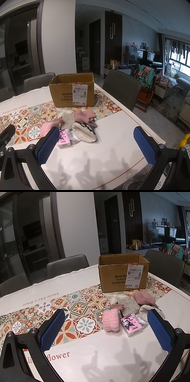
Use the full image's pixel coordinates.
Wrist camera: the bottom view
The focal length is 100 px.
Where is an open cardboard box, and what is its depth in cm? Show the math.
Location: (121, 274)
Endpoints: (98, 274), (148, 270)
Size in the image = √((148 − 98)² + (274 − 270)²) = 50 px
Real size ≈ 22.9 cm
Distance from the camera = focal length × real size ÷ size in the image = 100 × 22.9 ÷ 50 = 45.8 cm
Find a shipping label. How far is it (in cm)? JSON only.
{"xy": [135, 276], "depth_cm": 45.0}
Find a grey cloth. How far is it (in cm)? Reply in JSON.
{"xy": [129, 303], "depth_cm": 39.2}
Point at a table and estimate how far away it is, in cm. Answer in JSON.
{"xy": [104, 352], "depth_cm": 24.4}
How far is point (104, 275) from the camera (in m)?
0.44
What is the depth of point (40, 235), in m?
2.60
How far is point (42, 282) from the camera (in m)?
0.67
